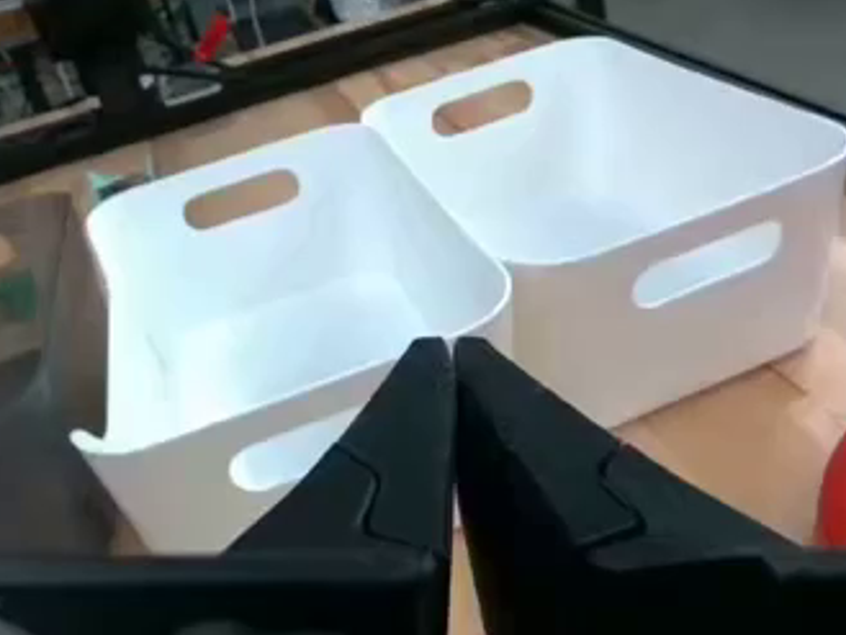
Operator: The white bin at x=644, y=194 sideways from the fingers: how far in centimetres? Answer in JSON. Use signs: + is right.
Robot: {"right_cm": 12.1}
